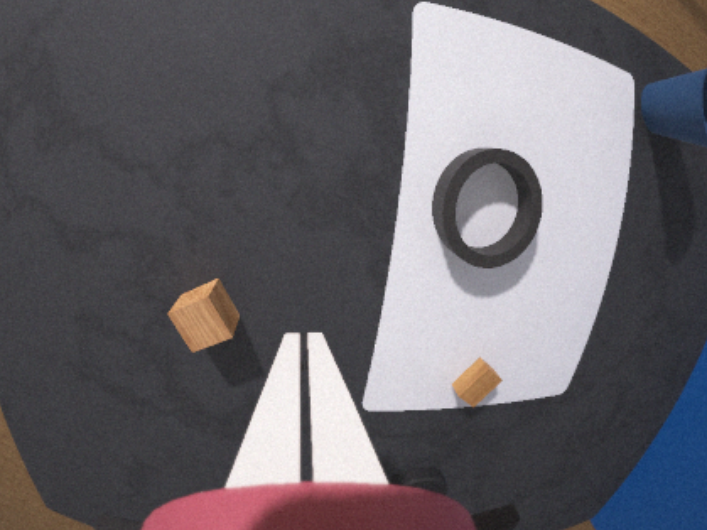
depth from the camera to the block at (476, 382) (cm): 34.0
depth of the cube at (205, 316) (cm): 26.3
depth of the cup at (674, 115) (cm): 25.6
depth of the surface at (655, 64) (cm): 28.9
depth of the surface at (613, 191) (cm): 32.4
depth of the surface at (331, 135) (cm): 27.0
